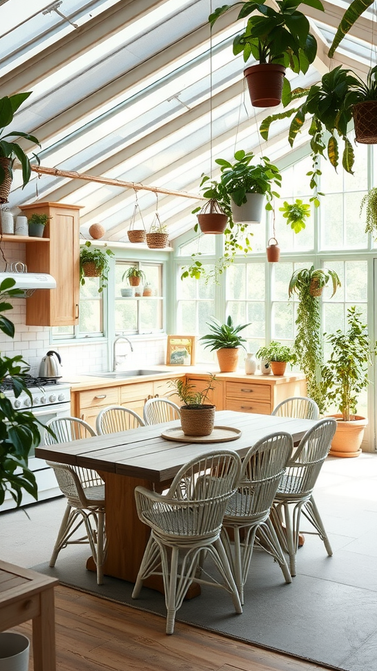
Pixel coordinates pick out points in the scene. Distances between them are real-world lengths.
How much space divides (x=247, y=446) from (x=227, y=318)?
4.21 metres

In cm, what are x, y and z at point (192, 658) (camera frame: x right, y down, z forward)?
(2, 149, 324)

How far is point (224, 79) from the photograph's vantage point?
6143 mm

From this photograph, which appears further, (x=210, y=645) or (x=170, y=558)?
(x=170, y=558)

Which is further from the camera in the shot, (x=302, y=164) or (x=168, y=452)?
(x=302, y=164)

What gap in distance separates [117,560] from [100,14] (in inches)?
137

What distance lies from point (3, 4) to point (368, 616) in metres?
3.97

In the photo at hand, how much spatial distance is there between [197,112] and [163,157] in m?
0.71

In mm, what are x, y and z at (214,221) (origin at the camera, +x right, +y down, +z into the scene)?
(188, -825, 5077)

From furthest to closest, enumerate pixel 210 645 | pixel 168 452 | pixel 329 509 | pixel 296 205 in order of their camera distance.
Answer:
1. pixel 296 205
2. pixel 329 509
3. pixel 168 452
4. pixel 210 645

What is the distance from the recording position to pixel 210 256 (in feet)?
28.2

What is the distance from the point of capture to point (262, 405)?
23.9ft

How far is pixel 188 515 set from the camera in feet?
11.5

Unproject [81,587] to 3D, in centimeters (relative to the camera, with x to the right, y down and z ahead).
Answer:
(-62, 147, 410)

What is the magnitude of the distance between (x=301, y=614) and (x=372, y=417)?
166 inches

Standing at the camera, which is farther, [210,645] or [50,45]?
[50,45]

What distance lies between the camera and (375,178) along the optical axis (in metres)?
7.55

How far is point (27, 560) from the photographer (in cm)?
455

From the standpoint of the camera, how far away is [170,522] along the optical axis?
369 centimetres

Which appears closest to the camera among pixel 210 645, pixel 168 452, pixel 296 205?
pixel 210 645

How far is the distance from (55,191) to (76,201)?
426 millimetres

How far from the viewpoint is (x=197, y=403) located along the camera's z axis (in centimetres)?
465

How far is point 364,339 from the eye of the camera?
289 inches
